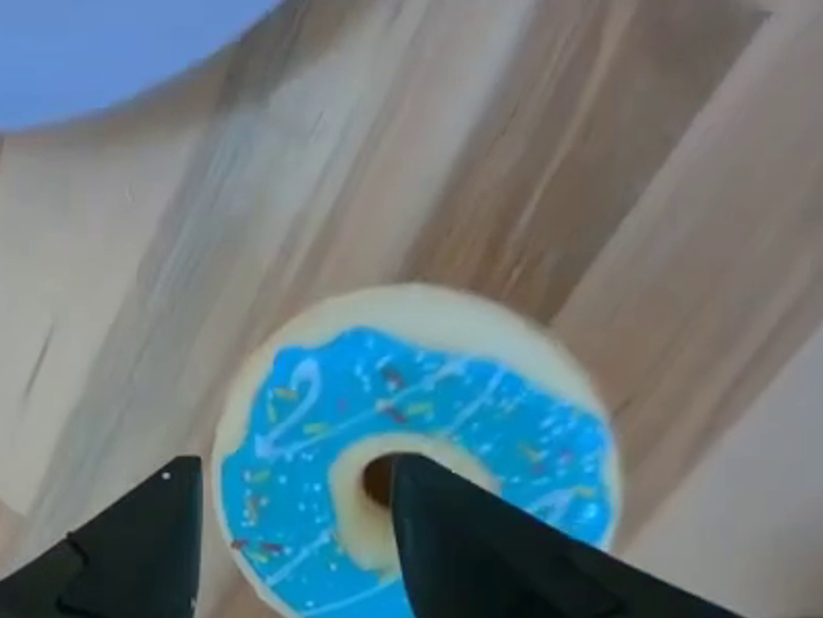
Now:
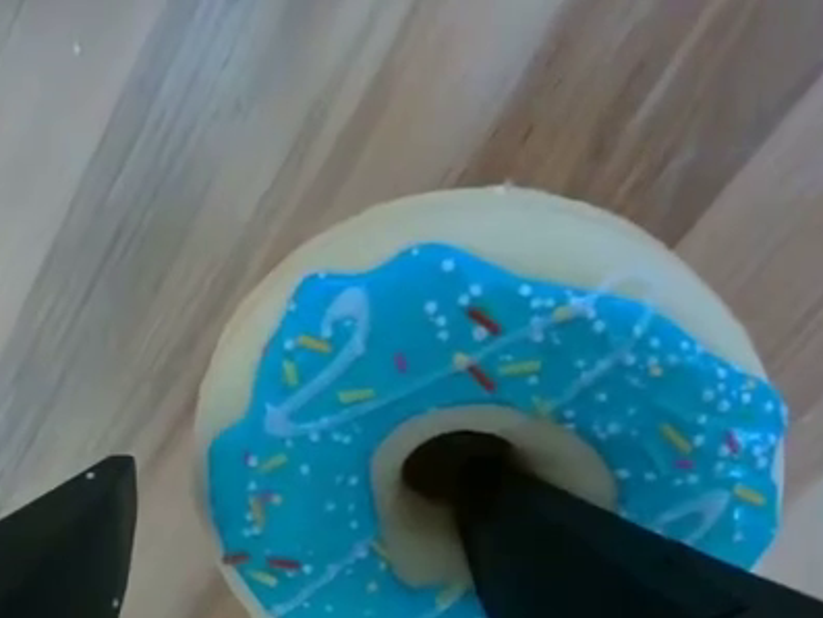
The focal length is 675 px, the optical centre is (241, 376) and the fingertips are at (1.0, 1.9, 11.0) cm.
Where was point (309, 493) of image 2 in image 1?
[286, 496]
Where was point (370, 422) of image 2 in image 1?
[325, 446]
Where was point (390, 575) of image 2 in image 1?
[345, 556]
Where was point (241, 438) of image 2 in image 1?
[240, 459]
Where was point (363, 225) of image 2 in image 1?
[320, 313]
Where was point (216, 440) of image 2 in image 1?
[224, 461]
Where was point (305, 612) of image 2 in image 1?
[289, 583]
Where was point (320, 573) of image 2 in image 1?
[296, 554]
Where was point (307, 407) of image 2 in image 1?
[284, 437]
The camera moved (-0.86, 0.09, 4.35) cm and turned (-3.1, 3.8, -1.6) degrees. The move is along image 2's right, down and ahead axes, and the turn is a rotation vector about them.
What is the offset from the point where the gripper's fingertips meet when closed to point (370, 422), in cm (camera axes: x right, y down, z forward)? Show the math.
In image 1: (325, 446)
Lens distortion: small
With the camera's turn undone = (325, 446) rotated by (3.1, -3.8, 1.6) degrees = (278, 411)
Parallax in x = 278 - 370 = -92 px
Pixels from centre = 278 - 241 = 37 px
Depth = (focal length * move right - pixels from centre * move ahead) / parallax = (675 * (-0.86) - 37 * 4.35) / (-92) = (-580.5 - 160.95) / (-92) = -741.45 / (-92) = 8.1 cm
Right of the camera = (x - centre x) * depth / focal length = (370 - 241) * 8.1 / 675 = 1.5 cm
Down from the camera = (y - centre y) * depth / focal length = (422 - 376) * 8.1 / 675 = 0.6 cm
From the fingertips = (right, down, depth) - fingertips = (1.5, 0.6, 8.1) - (1.0, 1.9, 11.0) = (0.5, -1.3, -2.9) cm
Would the fingertips close on that exact spot? no
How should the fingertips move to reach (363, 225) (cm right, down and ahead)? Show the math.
In image 1: (320, 313)
Lens distortion: small
With the camera's turn undone = (320, 313) rotated by (3.1, -3.8, 1.6) degrees = (277, 278)
Parallax in x = 277 - 363 = -86 px
Pixels from centre = 277 - 241 = 36 px
Depth = (focal length * move right - pixels from centre * move ahead) / parallax = (675 * (-0.86) - 36 * 4.35) / (-86) = (-580.5 - 156.6) / (-86) = -737.1 / (-86) = 8.6 cm
Right of the camera = (x - centre x) * depth / focal length = (363 - 241) * 8.6 / 675 = 1.6 cm
Down from the camera = (y - centre y) * depth / focal length = (225 - 376) * 8.6 / 675 = -1.9 cm
From the fingertips = (right, down, depth) - fingertips = (1.6, -1.9, 8.6) - (1.0, 1.9, 11.0) = (0.6, -3.8, -2.4) cm
Would the fingertips close on that exact spot? no
